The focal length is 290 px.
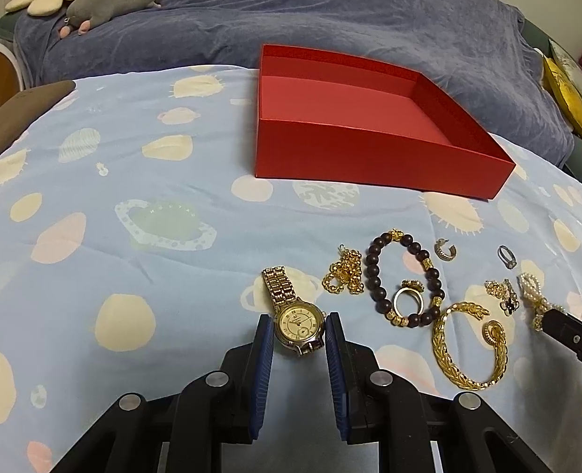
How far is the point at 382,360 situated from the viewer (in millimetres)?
136

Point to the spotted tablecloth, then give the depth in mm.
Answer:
(112, 219), 169 mm

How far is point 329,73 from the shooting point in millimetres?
365

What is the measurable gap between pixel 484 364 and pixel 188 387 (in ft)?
0.55

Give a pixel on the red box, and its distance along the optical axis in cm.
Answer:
(361,143), 19.8 cm

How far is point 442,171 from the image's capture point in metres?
0.22

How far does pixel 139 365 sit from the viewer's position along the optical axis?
0.12m

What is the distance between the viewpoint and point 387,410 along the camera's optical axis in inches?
2.40

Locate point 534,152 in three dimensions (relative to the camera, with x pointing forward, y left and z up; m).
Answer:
(0.784, -0.917, 0.336)

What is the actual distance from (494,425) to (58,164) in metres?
0.33

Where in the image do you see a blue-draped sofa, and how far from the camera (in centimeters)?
[347, 7], 85.6 centimeters

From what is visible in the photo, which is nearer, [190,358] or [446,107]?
[190,358]

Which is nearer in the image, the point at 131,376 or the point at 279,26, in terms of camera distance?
the point at 131,376

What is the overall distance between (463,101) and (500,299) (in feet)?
2.71

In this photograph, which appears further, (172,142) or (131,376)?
(172,142)

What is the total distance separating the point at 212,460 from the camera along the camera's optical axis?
4.5cm

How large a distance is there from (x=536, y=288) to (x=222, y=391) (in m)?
0.26

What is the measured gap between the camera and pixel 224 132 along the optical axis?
251 millimetres

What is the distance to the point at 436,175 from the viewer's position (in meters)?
0.22

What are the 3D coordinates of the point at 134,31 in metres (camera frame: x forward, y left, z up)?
(0.630, 0.483, 0.635)
